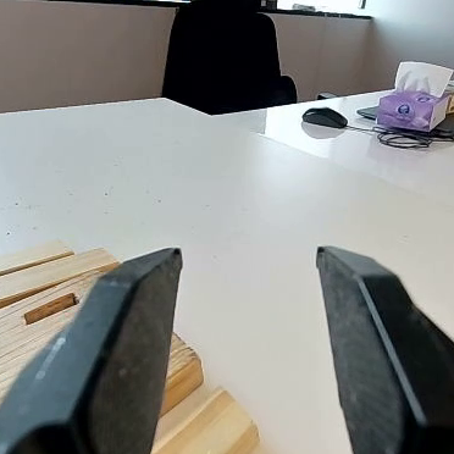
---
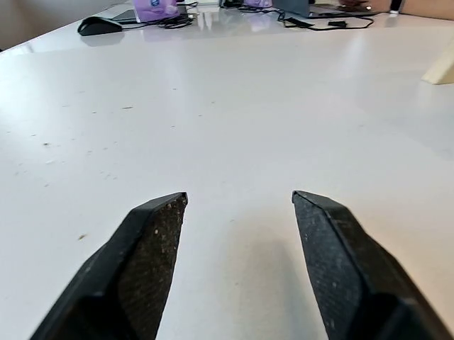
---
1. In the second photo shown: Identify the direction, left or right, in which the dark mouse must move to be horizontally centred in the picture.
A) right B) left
A)
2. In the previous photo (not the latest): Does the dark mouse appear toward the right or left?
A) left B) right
B)
